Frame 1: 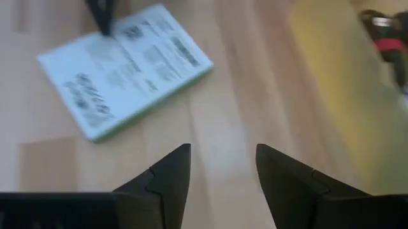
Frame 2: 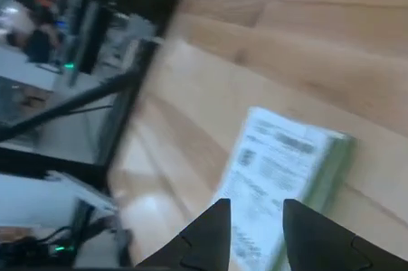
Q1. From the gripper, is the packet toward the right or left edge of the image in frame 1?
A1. left

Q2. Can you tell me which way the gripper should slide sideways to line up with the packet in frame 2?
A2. right

